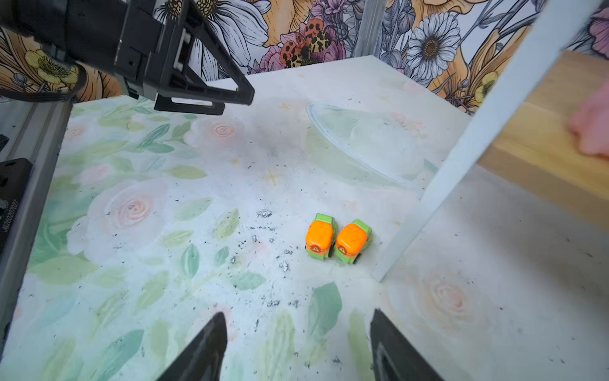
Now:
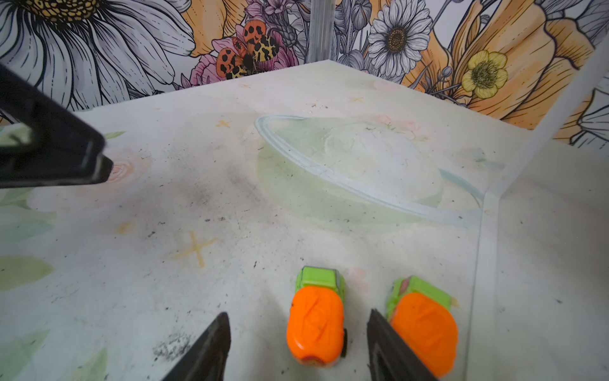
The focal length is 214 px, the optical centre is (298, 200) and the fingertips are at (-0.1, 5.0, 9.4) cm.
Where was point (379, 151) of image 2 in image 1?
[387, 141]
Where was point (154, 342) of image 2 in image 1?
[256, 210]
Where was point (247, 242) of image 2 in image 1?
[298, 179]
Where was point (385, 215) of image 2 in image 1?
[378, 179]
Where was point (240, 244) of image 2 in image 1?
[294, 179]
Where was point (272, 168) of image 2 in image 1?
[315, 141]
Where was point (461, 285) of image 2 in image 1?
[406, 219]
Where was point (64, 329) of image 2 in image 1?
[219, 198]
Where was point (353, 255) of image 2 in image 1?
[353, 195]
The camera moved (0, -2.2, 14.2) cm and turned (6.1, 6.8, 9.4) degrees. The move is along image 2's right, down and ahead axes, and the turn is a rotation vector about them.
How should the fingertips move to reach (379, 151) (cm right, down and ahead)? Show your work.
Same point in image 1: (387, 141)
Lens distortion: small
Corrected for the turn = (387, 141) rotated by (-6.1, -6.8, -9.4) degrees = (349, 156)
Parallax in x = 349 - 379 = -30 px
Pixels from centre = 349 - 298 = 51 px
Depth = (focal length × move right - pixels from centre × move ahead) / parallax = (214 × 0 - 51 × 14.2) / (-30) = (0 - 724.2) / (-30) = -724.2 / (-30) = 24.1 cm
Right of the camera ≈ 9.1 cm
Down from the camera ≈ -5.2 cm
Offset = (right, down, depth) - fingertips = (9.1, -5.2, 24.1) - (-0.1, 5.0, 9.4) = (9.2, -10.2, 14.7) cm
If I closed now, would that point be between the fingertips? no
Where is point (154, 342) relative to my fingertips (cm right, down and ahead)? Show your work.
Same point in image 1: (256, 210)
Lens distortion: small
Corrected for the turn = (256, 210) rotated by (-6.1, -6.8, -9.4) degrees = (232, 243)
Parallax in y = 243 - 342 = -99 px
Pixels from centre = 243 - 200 = 43 px
Depth = (focal length × move down - pixels from centre × move ahead) / parallax = (214 × (-2.2) - 43 × 14.2) / (-99) = (-470.8 - 610.6) / (-99) = -1081.4 / (-99) = 10.9 cm
Right of the camera ≈ -7.4 cm
Down from the camera ≈ 6.7 cm
Offset = (right, down, depth) - fingertips = (-7.4, 6.7, 10.9) - (-0.1, 5.0, 9.4) = (-7.3, 1.7, 1.5) cm
If I closed now, would that point be between the fingertips? no
